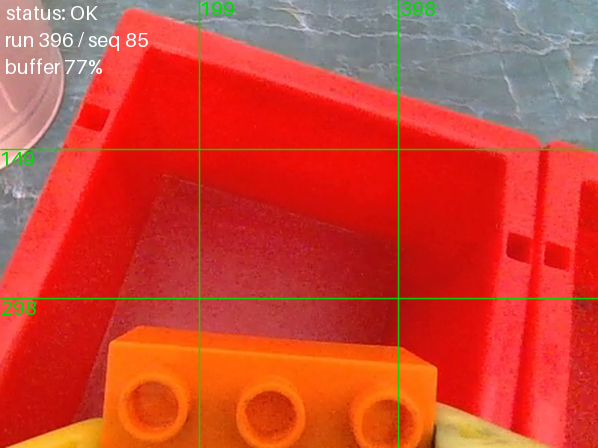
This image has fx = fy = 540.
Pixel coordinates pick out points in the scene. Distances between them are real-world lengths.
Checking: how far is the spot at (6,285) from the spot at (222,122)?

approximately 7.8 cm

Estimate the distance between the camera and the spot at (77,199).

approximately 12.2 cm

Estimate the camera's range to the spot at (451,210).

approximately 17.2 cm

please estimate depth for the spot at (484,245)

approximately 14.8 cm

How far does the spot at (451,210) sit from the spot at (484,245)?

approximately 2.6 cm

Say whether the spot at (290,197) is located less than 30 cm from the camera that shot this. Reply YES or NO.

YES

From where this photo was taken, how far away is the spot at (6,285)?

approximately 11.2 cm

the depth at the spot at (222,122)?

approximately 16.3 cm

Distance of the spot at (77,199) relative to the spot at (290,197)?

approximately 9.1 cm

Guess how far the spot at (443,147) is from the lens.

approximately 15.3 cm

